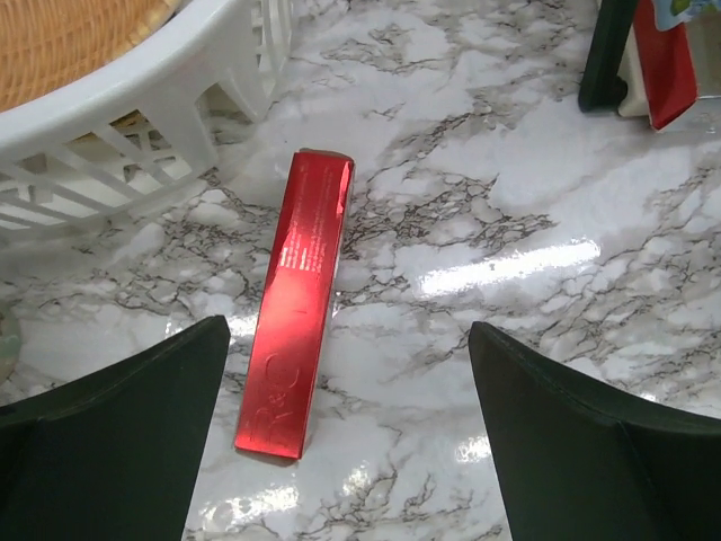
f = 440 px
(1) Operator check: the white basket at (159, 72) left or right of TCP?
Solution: left
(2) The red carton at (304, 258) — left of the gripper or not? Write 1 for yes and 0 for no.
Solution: 1
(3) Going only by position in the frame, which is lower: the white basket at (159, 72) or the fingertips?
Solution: the fingertips
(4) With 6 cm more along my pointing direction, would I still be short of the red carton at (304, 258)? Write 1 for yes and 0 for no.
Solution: 1
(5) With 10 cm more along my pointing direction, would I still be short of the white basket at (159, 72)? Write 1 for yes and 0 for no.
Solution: 0
